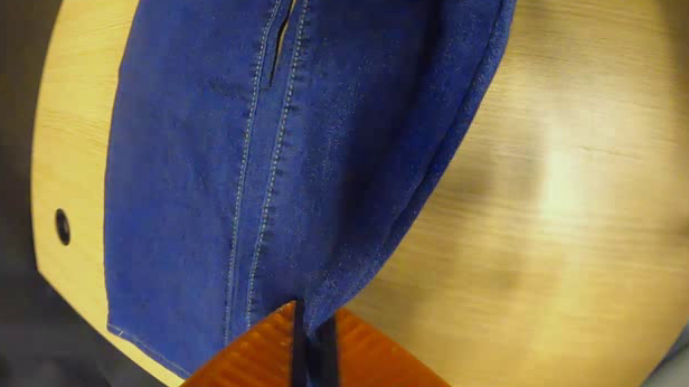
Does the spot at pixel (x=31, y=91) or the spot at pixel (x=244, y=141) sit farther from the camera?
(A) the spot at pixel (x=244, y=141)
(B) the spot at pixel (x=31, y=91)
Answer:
B
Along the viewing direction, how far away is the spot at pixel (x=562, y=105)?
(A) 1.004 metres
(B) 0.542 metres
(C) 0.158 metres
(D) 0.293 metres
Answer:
C
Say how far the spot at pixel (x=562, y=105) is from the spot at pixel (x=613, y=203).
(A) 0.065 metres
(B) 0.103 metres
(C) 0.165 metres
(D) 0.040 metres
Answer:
A
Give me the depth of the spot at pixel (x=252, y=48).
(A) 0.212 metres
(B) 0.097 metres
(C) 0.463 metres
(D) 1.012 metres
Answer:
A
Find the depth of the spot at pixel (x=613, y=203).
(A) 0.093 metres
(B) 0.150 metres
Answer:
B
